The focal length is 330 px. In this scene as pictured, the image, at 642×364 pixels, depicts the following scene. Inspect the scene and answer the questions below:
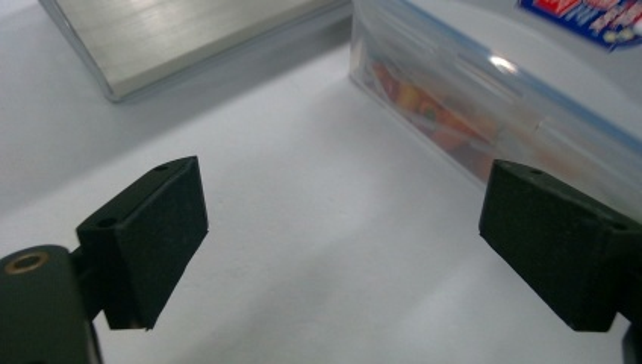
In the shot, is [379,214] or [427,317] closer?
[427,317]

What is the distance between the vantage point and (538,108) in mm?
127

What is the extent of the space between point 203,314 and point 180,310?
10 millimetres

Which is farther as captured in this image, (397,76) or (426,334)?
(397,76)

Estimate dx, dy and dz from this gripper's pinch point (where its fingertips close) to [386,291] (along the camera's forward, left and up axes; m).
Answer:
(0.034, -0.019, -0.047)

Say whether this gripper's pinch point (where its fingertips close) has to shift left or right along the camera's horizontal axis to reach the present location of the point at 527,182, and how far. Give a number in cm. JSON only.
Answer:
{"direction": "right", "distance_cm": 4.2}

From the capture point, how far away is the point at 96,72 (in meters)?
0.199

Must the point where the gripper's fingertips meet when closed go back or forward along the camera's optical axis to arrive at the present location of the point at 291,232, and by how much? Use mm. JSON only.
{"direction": "forward", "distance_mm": 49}

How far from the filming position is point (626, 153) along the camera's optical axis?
0.111 metres

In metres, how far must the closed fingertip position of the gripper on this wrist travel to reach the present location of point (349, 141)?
0.084

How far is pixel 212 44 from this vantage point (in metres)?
0.218

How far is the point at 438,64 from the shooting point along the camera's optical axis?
6.03 inches

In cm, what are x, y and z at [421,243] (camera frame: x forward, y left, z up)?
(15.8, -4.8, -2.9)

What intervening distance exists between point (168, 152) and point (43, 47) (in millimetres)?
146

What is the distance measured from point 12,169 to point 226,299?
144mm

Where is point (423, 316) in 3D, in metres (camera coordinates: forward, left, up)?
(0.140, -0.044, -0.057)

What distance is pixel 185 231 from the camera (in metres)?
0.088

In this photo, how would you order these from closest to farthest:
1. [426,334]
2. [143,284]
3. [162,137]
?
[143,284]
[426,334]
[162,137]

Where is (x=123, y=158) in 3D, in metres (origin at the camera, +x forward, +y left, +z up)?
(0.183, 0.110, 0.013)

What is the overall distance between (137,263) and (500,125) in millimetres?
148

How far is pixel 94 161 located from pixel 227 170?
75 mm

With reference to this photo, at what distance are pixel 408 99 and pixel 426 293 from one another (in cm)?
10.5

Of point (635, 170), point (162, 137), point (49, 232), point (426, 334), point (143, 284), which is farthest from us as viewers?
point (162, 137)

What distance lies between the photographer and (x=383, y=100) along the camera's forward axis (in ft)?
0.677

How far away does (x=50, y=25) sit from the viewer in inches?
9.76

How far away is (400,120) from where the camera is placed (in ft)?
0.659
